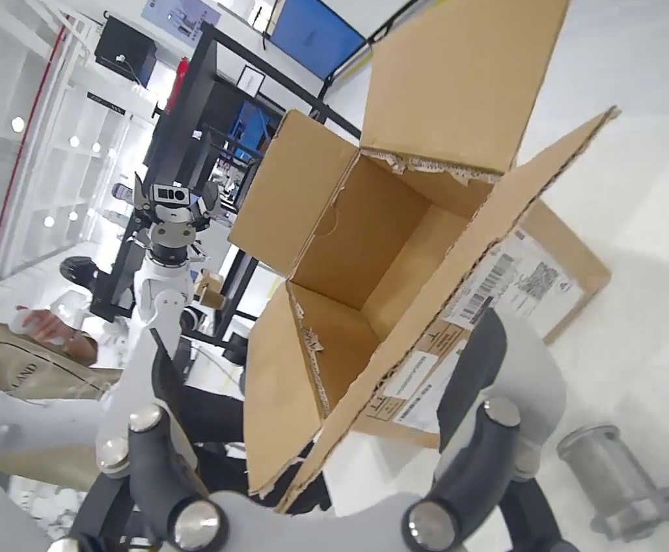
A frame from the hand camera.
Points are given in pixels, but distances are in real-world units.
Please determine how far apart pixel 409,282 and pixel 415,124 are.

Measured point to point, pixel 409,282 and pixel 415,124 are 24.7 centimetres apart.

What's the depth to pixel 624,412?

Pixel 624,412 lies at roughly 21.9 centimetres from the camera.

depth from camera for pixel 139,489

The z-distance from the camera to pixel 139,489 is 6.2 centimetres.

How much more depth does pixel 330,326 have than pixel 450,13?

Relative to the camera, pixel 330,326 is deeper than pixel 450,13 by 19.1 centimetres.

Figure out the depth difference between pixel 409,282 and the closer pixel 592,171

The depth of pixel 409,282 minus the depth of pixel 592,171 comes out to 18.5 centimetres.

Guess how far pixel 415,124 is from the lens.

The camera sees pixel 415,124 at a depth of 31.1 centimetres.

